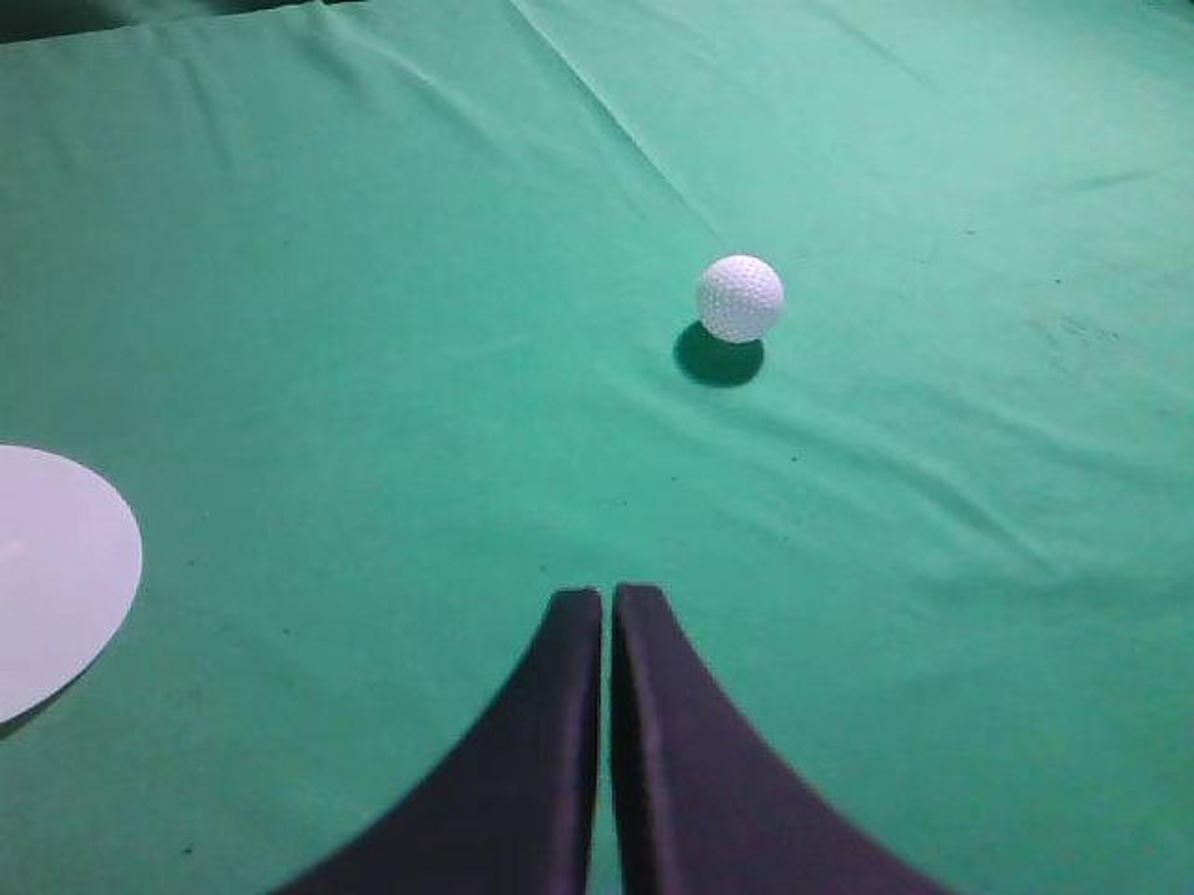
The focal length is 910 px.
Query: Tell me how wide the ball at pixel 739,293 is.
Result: 38 millimeters
